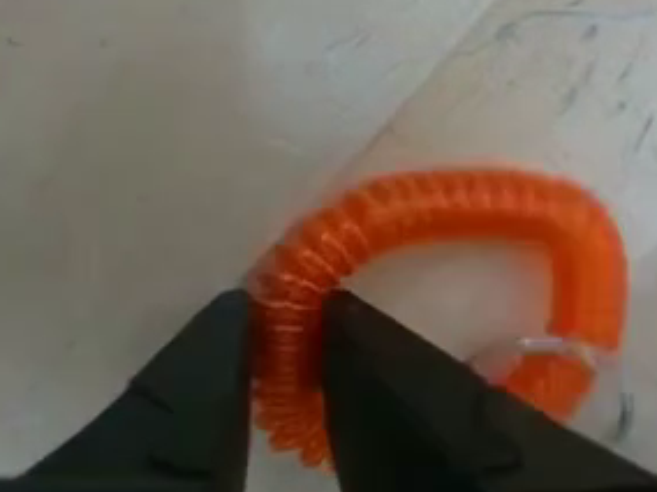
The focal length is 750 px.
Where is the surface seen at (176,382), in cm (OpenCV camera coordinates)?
(-1.5, 1.4, 7.5)

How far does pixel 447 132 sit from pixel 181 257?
1.54 inches

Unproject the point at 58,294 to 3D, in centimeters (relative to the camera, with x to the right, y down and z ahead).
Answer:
(-3.5, 0.6, 9.5)

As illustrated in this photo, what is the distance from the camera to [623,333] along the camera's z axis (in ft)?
0.385

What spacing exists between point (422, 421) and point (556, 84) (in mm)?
55

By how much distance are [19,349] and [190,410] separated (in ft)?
0.127

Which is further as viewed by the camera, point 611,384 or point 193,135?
point 611,384

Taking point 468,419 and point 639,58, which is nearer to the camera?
point 468,419

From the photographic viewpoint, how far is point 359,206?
10.0 cm

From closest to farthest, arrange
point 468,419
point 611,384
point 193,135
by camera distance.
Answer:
point 468,419 < point 193,135 < point 611,384

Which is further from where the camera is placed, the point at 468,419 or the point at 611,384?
the point at 611,384

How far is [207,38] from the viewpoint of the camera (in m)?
0.091

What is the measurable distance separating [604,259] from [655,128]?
0.020 meters

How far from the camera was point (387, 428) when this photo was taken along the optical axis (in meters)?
0.079

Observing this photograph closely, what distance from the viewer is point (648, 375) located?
4.74 inches

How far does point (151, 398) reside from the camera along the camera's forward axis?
7.1 centimetres

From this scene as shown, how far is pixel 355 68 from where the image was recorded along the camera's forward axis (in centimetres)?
9.7

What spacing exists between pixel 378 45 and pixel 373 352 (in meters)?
0.039

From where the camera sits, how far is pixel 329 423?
10.1 centimetres

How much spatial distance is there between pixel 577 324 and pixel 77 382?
0.223 ft

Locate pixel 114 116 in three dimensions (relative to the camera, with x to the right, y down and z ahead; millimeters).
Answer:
(-27, -16, 91)

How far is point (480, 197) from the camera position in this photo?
102 mm

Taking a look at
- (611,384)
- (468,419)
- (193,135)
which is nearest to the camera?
(468,419)
